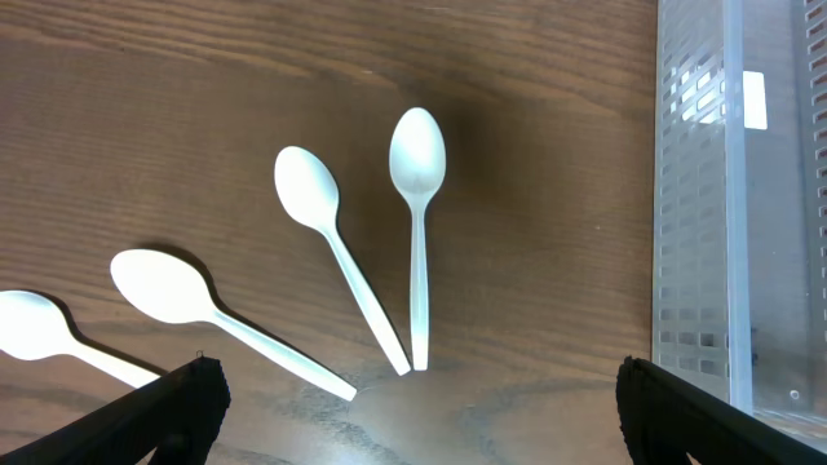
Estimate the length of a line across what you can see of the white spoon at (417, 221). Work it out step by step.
True size: about 17.0 cm
Opposite edges: (417, 109), (417, 370)
Size in the image = 370 - 109 = 261 px
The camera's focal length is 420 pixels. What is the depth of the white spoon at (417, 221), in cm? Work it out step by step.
Distance = focal length * true size / size in the image = 420 * 17.0 / 261 = 27.4 cm
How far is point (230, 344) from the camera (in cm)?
26.0
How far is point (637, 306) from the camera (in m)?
0.272
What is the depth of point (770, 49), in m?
0.307
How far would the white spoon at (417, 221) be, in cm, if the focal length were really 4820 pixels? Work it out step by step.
Distance = focal length * true size / size in the image = 4820 * 17.0 / 261 = 313.9 cm
